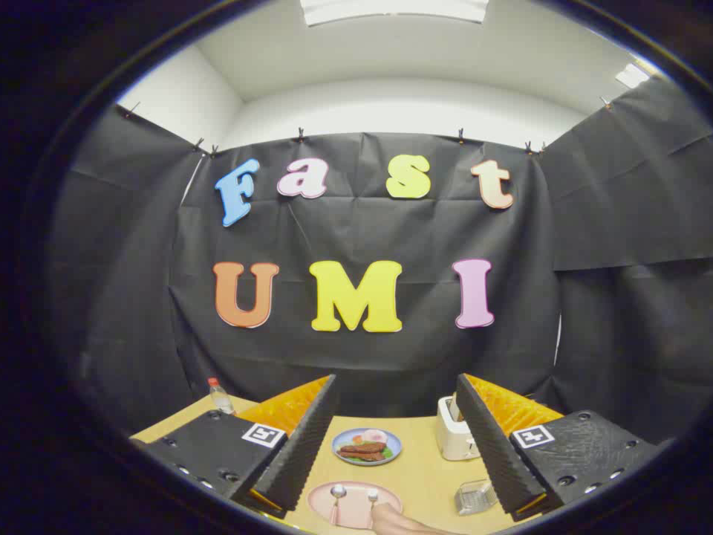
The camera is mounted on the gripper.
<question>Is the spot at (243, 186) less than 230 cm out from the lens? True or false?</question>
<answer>True</answer>
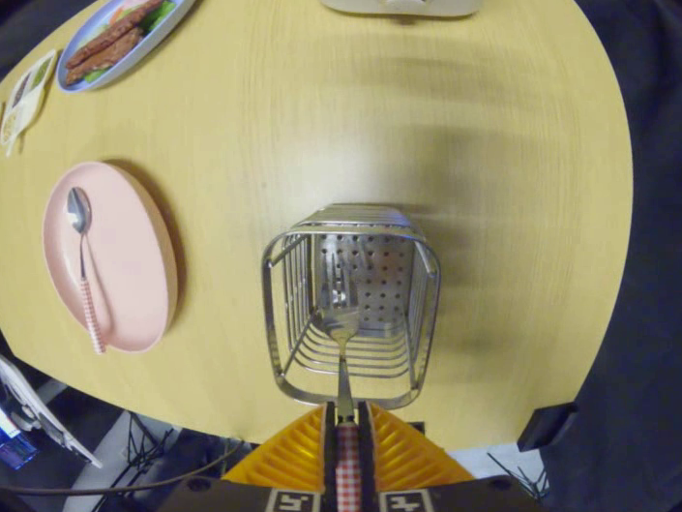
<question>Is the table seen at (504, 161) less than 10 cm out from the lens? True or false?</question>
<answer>False</answer>
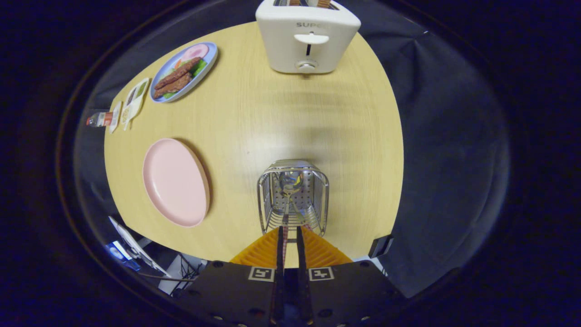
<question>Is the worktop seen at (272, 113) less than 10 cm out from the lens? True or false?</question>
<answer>False</answer>
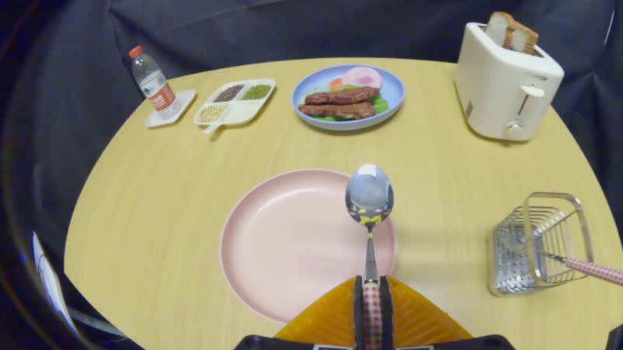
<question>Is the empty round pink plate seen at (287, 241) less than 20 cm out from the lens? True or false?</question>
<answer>False</answer>
